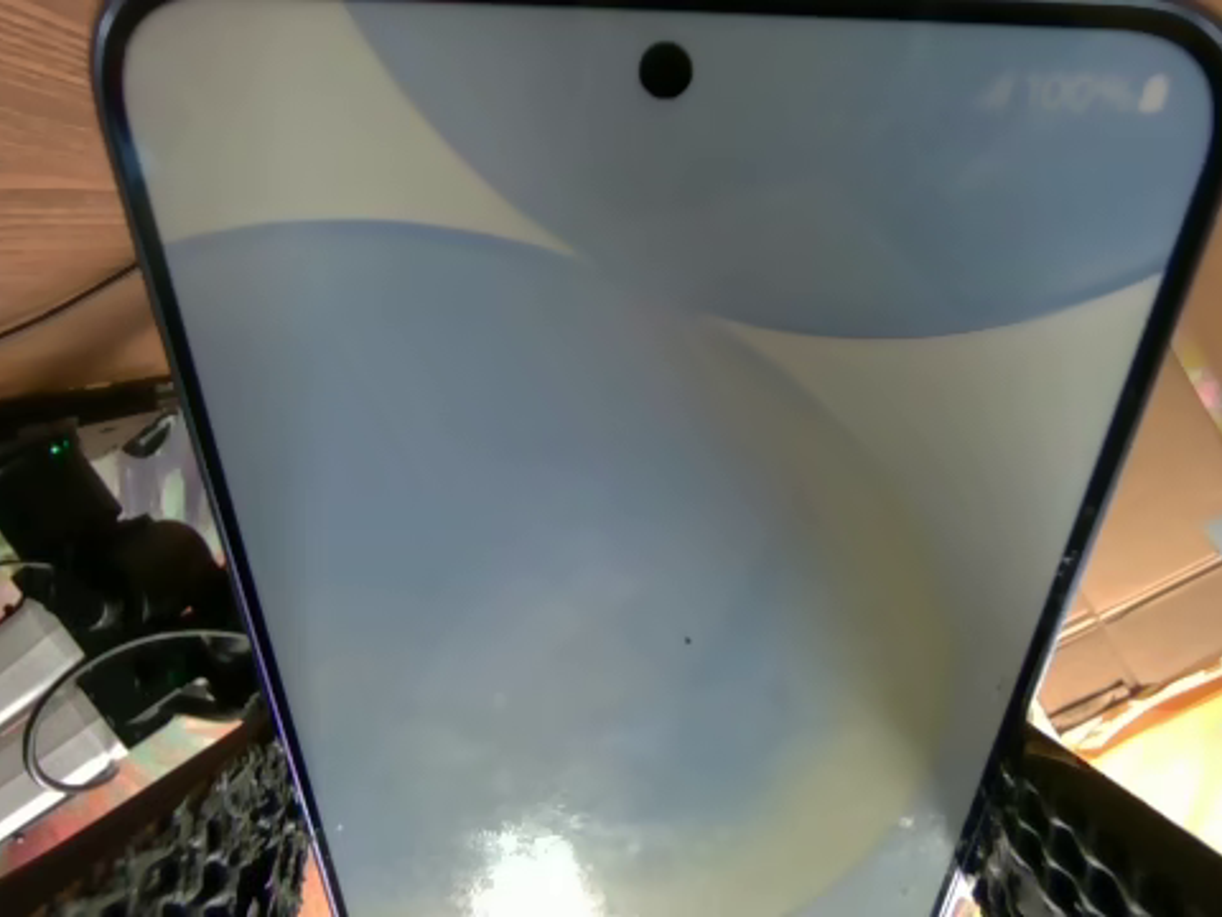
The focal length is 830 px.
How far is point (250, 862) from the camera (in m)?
0.080
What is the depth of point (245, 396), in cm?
6.7
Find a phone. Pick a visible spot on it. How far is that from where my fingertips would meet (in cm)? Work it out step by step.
Where the fingertips would meet: pixel (648, 752), depth ~ 9.5 cm
Phone: pixel (668, 291), depth ~ 6.1 cm
Ahead = object depth - fingertip depth = 6.1 - 9.5 = -3.4 cm
Right of the fingertips ~ 0.2 cm
Down from the fingertips ~ -4.6 cm
Total distance = sqrt(ahead**2 + right**2 + down**2) = sqrt((-3.4)**2 + 0.2**2 + (-4.6)**2) = 5.7 cm
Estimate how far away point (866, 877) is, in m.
0.092
